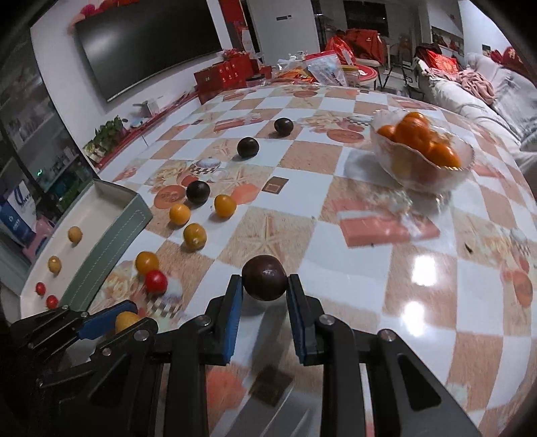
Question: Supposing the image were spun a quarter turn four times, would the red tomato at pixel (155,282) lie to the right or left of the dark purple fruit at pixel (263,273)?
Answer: left

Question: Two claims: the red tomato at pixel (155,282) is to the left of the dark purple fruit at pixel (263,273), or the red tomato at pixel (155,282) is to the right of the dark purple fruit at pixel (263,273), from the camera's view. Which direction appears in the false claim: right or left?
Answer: right

